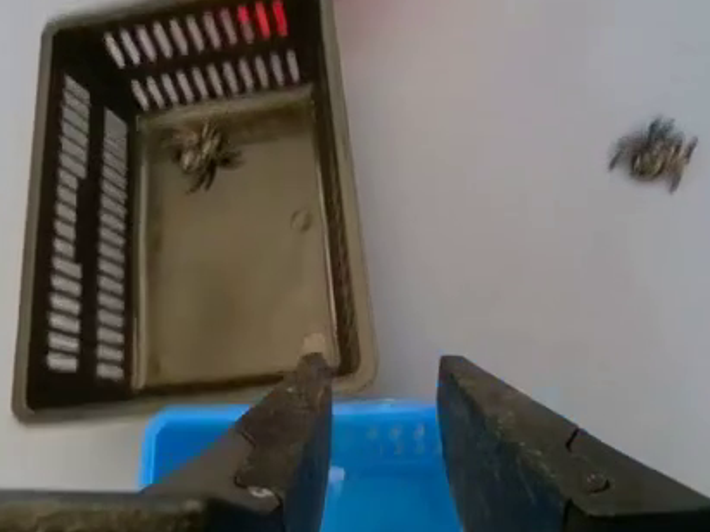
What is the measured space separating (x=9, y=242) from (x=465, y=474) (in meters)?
0.24

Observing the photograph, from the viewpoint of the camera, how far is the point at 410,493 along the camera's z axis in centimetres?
19.5

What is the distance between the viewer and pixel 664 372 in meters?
0.20

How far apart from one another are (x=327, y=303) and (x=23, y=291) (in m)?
0.11

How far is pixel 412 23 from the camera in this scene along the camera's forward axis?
0.26 metres

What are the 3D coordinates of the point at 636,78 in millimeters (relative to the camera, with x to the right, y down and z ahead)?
(115, -77, 241)

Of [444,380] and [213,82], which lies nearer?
[444,380]

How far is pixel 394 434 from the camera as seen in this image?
16.4 centimetres

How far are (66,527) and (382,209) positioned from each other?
20.5 centimetres

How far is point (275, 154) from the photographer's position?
244 mm

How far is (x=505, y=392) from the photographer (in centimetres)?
8.7

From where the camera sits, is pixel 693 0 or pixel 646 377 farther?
pixel 693 0

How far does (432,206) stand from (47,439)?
0.18 m

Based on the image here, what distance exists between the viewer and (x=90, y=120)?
8.78 inches

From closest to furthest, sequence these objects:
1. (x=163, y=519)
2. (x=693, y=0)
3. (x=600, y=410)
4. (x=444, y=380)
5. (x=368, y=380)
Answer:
(x=163, y=519) < (x=444, y=380) < (x=368, y=380) < (x=600, y=410) < (x=693, y=0)

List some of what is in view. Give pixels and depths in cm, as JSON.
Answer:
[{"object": "black basket", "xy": [69, 232], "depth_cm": 19.9}, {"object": "blue basket", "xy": [353, 474], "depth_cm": 19.9}]

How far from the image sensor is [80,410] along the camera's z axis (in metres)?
0.16

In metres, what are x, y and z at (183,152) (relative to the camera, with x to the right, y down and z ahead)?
(-0.077, -0.050, 0.247)
